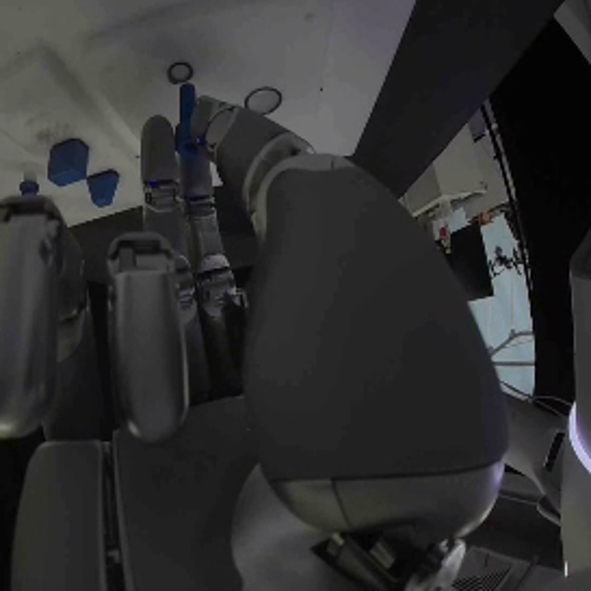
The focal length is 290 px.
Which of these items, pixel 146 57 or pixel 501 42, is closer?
pixel 146 57

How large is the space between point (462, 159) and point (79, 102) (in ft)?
6.17

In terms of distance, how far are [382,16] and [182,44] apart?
0.10 m

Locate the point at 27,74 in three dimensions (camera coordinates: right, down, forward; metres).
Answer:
(-0.125, -0.076, 0.080)

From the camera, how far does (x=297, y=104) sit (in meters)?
0.17

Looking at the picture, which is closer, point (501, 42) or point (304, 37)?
point (304, 37)

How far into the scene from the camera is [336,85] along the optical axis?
164mm

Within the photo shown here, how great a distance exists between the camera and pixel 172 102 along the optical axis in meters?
0.13

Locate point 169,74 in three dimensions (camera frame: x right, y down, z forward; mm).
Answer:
(-60, -84, 114)

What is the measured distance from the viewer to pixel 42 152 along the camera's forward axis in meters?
0.13

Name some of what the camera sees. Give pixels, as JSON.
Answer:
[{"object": "slim blue peg", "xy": [189, 109]}]

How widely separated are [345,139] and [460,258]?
68.30 inches

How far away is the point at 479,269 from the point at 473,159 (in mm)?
523

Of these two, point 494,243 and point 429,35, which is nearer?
point 429,35

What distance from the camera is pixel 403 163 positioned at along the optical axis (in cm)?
31.9

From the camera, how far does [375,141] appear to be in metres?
0.25

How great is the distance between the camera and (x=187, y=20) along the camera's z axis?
91 millimetres

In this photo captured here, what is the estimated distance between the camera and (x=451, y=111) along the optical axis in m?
0.23
